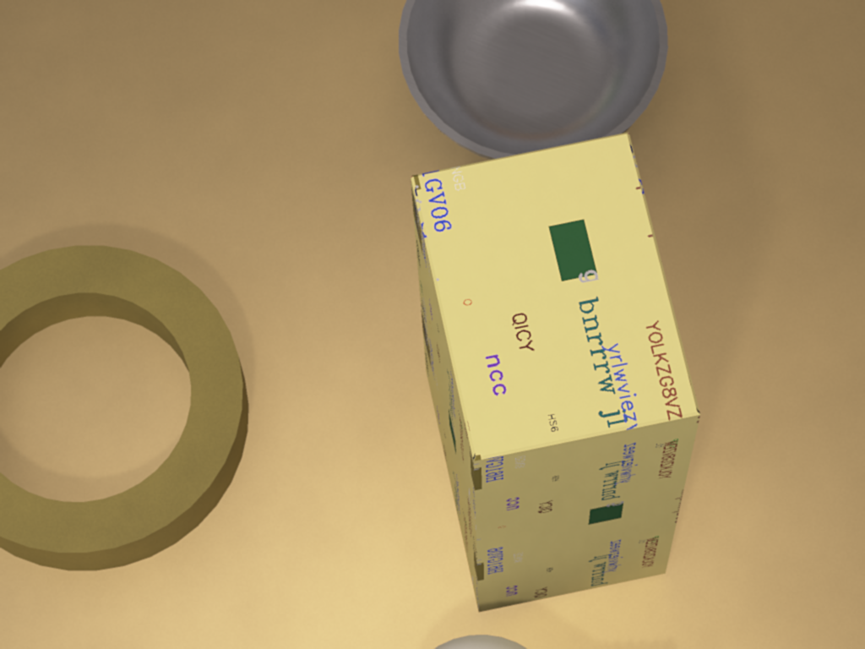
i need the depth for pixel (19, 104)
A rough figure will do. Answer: 1.01 meters
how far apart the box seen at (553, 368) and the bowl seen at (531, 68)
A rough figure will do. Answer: 0.25 meters
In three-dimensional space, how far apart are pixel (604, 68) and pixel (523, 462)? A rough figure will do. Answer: 0.26 meters
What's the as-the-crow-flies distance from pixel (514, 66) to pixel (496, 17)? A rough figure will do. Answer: 0.02 meters
